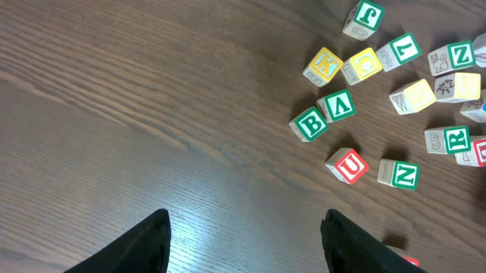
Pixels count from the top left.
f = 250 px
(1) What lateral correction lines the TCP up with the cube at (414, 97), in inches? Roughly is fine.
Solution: right by 8 inches
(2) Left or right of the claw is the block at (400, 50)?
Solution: right
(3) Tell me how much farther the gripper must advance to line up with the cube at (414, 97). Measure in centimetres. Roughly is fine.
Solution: 20 centimetres
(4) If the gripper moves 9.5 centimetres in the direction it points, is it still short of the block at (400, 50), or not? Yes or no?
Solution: yes
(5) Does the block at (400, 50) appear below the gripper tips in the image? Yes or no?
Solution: no
